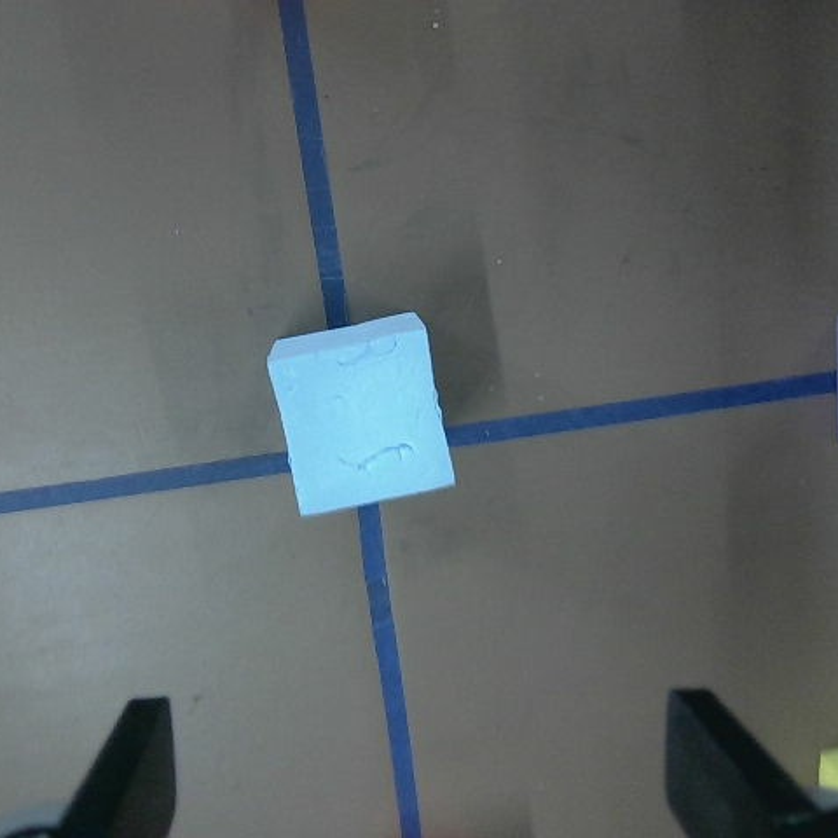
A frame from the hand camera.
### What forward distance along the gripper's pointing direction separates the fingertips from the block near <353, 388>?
About 0.140 m.

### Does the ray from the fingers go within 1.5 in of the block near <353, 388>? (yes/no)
No

